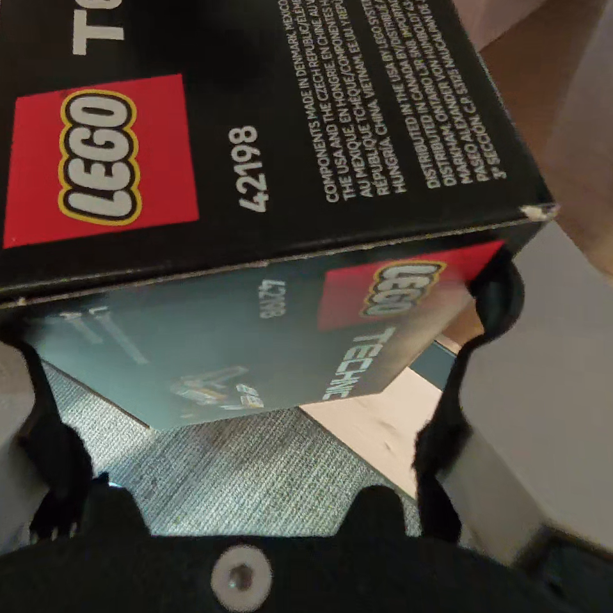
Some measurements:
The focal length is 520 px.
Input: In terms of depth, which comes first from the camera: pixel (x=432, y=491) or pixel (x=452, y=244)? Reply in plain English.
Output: Pixel (x=452, y=244) is closer.
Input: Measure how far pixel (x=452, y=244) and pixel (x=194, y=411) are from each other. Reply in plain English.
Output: Straight line: 94 mm.
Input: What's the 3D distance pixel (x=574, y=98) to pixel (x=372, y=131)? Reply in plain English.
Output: 221 mm or so.
